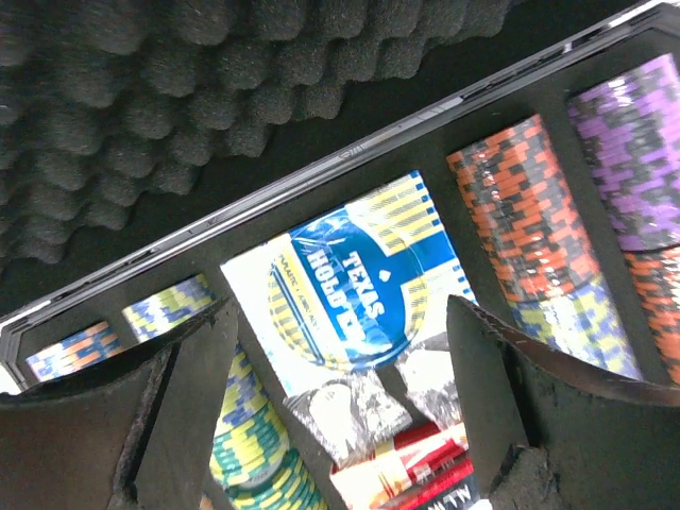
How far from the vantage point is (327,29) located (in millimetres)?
118

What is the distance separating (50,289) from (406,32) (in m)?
0.176

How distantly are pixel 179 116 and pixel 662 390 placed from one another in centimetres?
14.0

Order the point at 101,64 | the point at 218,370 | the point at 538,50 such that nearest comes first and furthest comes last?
the point at 101,64
the point at 218,370
the point at 538,50

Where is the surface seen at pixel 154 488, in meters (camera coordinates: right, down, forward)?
(-0.040, 0.048, 0.085)

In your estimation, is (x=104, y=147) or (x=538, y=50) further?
(x=538, y=50)

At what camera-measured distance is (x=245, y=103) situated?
140 millimetres

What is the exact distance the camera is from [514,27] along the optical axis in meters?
0.153

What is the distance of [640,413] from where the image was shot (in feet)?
0.171

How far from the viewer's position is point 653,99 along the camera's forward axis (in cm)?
14.7

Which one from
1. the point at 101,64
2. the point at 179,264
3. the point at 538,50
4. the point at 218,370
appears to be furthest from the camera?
the point at 179,264

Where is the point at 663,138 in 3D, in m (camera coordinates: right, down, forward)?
(0.115, -0.043, 0.149)

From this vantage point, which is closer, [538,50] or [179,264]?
[538,50]

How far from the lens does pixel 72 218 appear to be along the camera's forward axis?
6.19 inches

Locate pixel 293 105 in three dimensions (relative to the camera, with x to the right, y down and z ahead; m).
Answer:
(-0.019, -0.053, 0.146)

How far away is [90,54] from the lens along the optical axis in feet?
0.307

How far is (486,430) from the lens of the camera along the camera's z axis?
4.27 inches

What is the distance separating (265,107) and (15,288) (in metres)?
0.137

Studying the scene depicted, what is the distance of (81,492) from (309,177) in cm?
13.0

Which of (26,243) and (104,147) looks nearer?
(104,147)

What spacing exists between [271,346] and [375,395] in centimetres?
5.0

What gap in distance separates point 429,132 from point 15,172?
0.142 metres

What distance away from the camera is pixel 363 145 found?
166 mm
